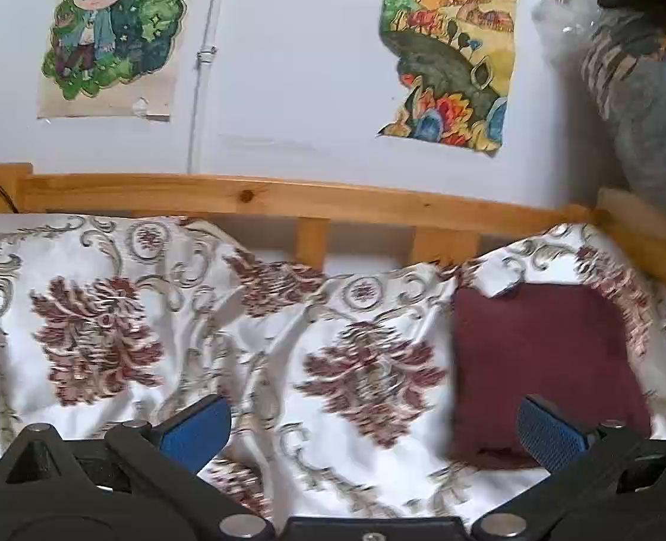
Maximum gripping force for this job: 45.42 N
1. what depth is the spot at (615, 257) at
609 mm
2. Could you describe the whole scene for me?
A white bedspread with burgundy and beige floral patterns covers a bed with a wooden rail, and a dark maroon piece of fabric lies on it toward the right. Two colorful illustrated pictures hang on the white wall behind. The black gripper with blue pads reaches in from the bottom of the view.
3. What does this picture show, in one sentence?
A black gripper with blue pads is held over a bed with a patterned cover and a dark maroon cloth item, with colorful pictures on the wall behind.
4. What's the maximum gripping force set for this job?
45.42 N
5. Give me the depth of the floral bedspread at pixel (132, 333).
477 mm
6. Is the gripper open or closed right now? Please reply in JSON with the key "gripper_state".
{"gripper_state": "open"}
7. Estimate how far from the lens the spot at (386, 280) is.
694 mm
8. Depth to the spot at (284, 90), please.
700 mm
